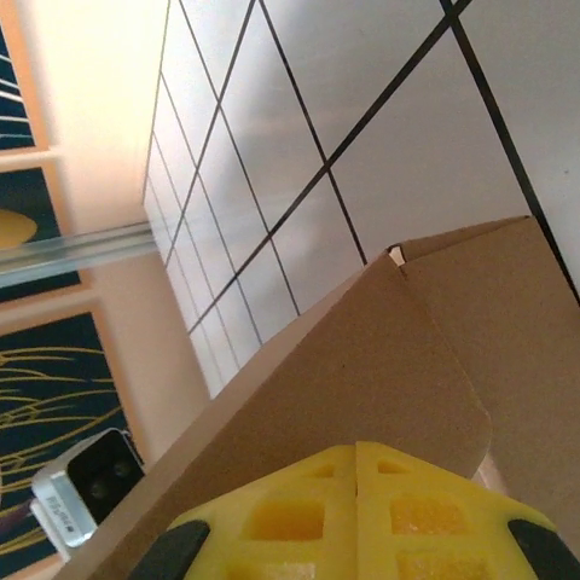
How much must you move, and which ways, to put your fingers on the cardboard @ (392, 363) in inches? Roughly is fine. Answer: right by 0in, up by 0in, forward by 1in
